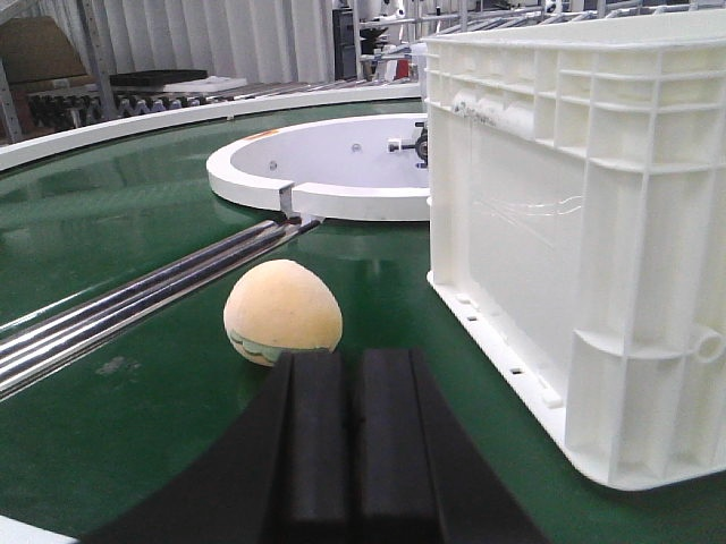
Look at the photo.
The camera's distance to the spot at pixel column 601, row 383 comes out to 28.8 cm.
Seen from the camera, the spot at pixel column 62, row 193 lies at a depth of 100.0 cm.
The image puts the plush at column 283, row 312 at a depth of 38.9 cm.
